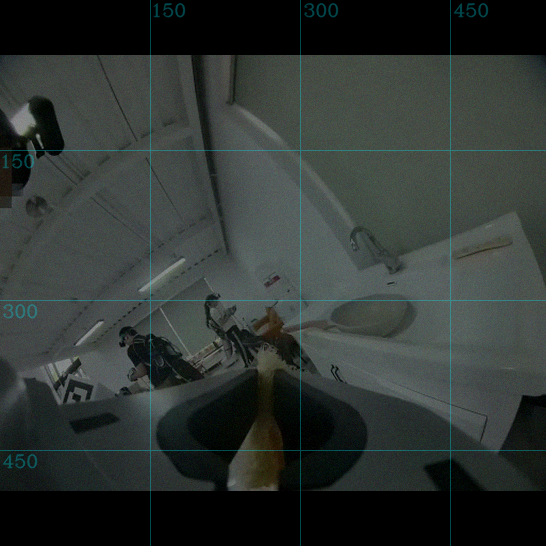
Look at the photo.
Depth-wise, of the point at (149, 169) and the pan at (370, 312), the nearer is the pan at (370, 312).
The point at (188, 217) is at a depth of 2.53 meters.
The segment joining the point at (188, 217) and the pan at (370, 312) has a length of 2.89 meters.
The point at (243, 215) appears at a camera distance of 1.98 meters.
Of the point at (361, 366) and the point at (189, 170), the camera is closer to the point at (361, 366).
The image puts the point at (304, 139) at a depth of 0.88 meters.
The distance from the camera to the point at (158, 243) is 2.49 meters.
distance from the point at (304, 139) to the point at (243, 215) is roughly 1.25 meters
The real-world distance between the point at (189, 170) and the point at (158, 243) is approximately 1.45 meters.
